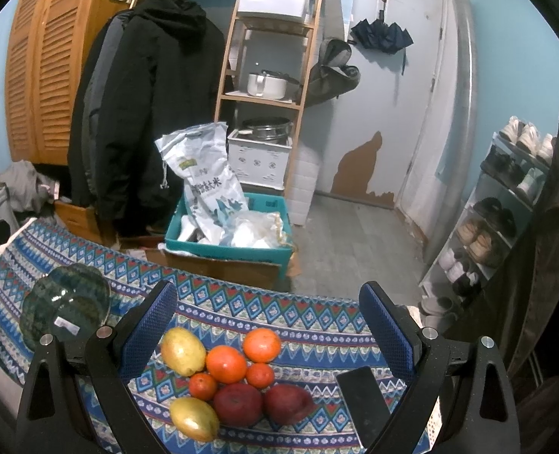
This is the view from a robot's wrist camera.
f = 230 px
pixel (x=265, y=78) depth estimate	70 centimetres
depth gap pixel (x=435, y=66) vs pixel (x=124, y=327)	106 centimetres
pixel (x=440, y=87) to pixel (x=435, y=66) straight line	18 centimetres
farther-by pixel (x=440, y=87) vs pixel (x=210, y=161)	50 centimetres
